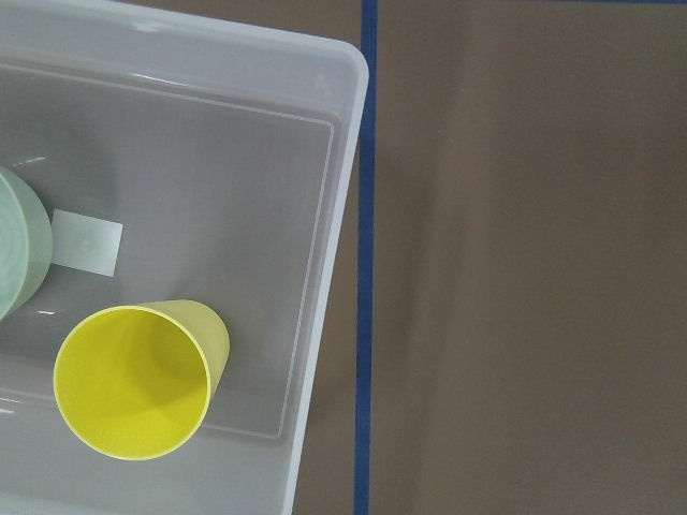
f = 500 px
Query: Please report the distance between the lens and the little white sticker at (87, 241). A rough figure will do.
Result: 320 millimetres
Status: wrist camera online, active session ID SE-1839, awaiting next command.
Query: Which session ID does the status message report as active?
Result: The active session ID is SE-1839.
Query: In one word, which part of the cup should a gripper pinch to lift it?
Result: Rim
Query: distance from the little white sticker at (87, 241) to the surface at (48, 307)? A rough figure will do.
Result: 51 millimetres
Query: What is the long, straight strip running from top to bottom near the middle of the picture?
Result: It is a strip of blue tape.
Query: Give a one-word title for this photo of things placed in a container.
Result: Tableware
